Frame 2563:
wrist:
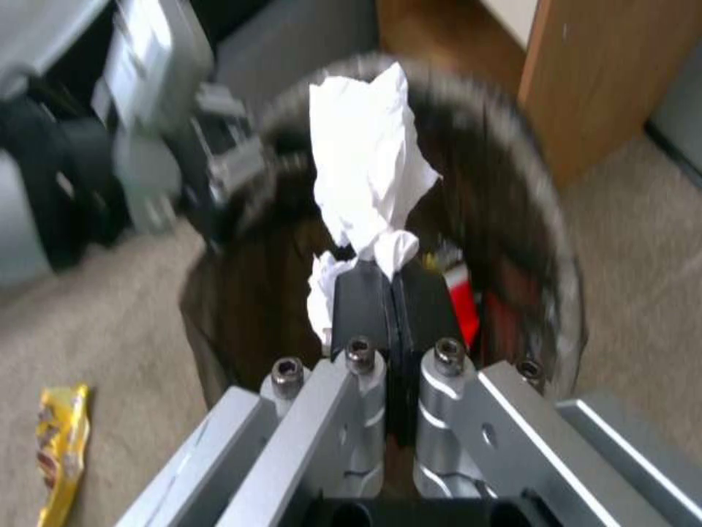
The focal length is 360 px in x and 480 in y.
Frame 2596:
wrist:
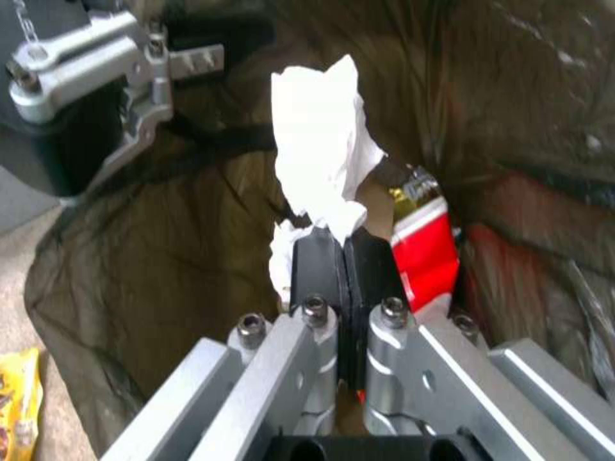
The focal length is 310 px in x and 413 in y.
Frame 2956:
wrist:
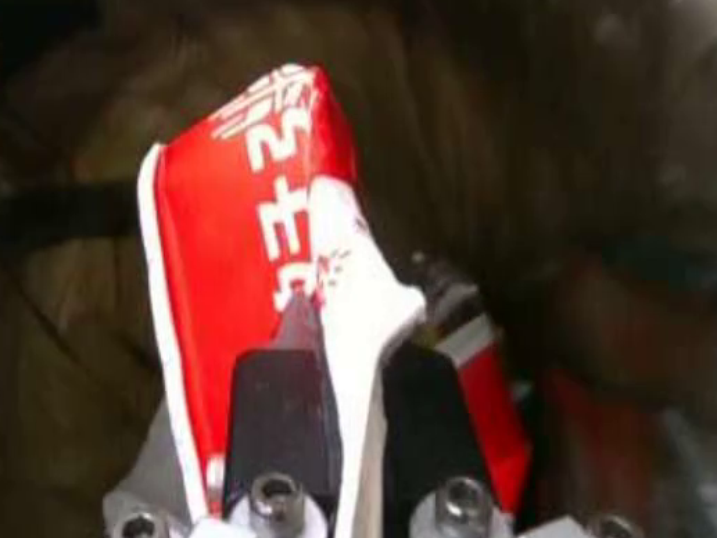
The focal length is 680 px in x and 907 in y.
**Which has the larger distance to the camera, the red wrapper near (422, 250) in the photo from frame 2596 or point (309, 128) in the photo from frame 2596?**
The red wrapper near (422, 250) in the photo from frame 2596

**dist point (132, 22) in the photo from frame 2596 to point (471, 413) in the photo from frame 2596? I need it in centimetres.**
About 17.8cm

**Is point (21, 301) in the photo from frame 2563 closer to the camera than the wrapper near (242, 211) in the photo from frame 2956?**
No

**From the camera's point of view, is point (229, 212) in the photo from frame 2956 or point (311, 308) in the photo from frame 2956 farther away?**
Point (229, 212) in the photo from frame 2956

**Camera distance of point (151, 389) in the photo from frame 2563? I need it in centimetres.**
About 64.9cm

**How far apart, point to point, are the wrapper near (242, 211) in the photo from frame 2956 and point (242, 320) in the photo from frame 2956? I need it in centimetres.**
About 2.0cm

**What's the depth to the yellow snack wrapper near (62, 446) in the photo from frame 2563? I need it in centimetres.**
About 61.0cm

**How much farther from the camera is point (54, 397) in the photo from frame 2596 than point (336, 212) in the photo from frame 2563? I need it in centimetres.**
40.9cm

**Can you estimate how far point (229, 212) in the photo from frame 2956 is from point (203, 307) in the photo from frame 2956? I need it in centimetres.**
About 1.9cm

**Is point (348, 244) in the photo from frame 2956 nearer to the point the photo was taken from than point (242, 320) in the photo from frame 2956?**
Yes

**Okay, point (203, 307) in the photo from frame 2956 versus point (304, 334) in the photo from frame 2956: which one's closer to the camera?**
Point (304, 334) in the photo from frame 2956

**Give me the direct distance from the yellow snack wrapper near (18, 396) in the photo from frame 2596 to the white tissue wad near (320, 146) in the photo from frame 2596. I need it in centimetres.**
About 68.4cm

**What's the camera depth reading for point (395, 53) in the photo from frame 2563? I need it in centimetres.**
About 65.0cm

